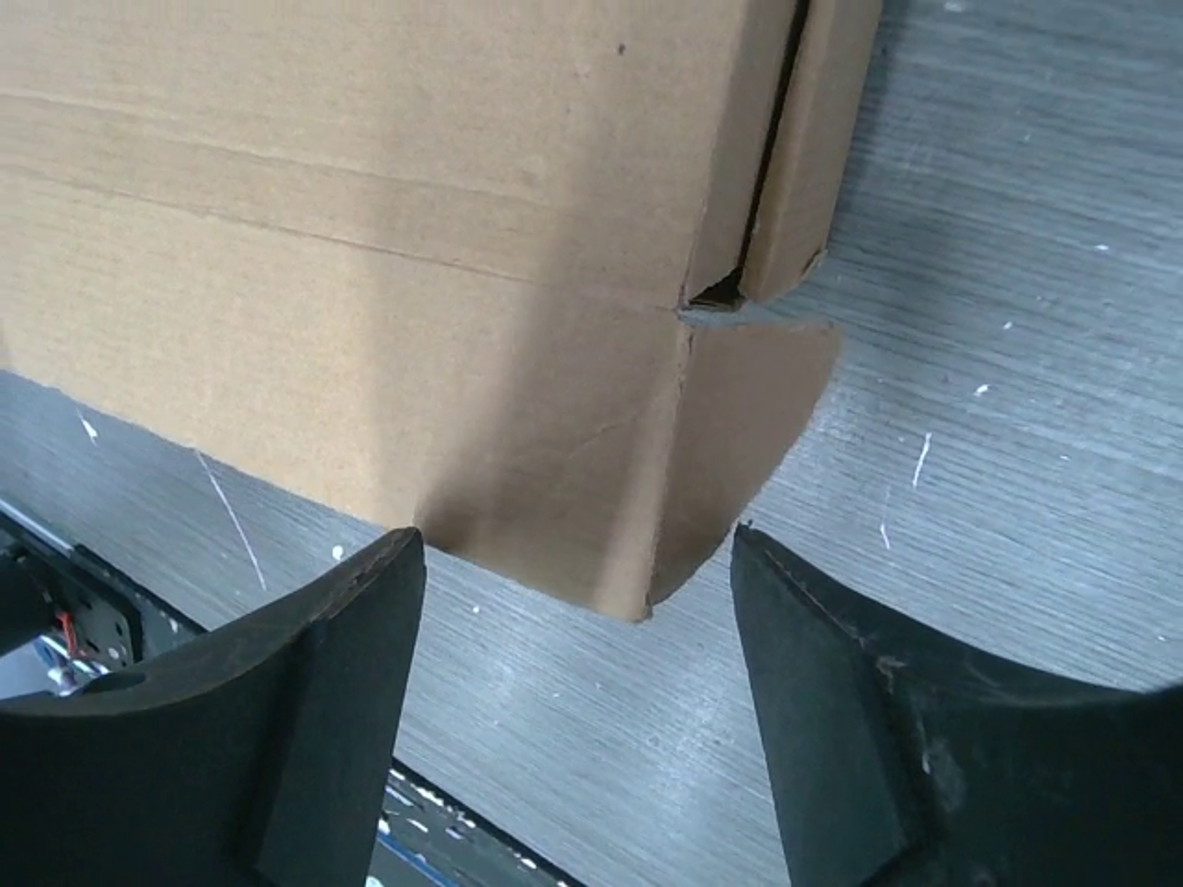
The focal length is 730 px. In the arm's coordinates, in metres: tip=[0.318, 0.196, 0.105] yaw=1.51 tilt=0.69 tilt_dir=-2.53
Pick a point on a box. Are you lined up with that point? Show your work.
Box: pixel (379, 254)
Where the gripper would land if lowered vertically: (571, 538)
Offset right in the image ~ -0.031 m
Offset up in the image ~ 0.056 m
Image right, in the arm's axes = (cos(yaw), sin(yaw)) = (cos(1.51), sin(1.51)) = (0.061, 0.998)
Image up, in the arm's axes = (-sin(yaw), cos(yaw)) = (-0.998, 0.061)
Move = offset right * image right + offset up * image up = -0.031 * (0.061, 0.998) + 0.056 * (-0.998, 0.061) = (-0.058, -0.028) m
New position = tip + move = (0.318, 0.196) + (-0.058, -0.028) = (0.260, 0.168) m
Distance to move = sqrt((-0.058)**2 + (-0.028)**2) = 0.064 m
Lined up (within 0.02 m)? 0.064 >= 0.02, so no
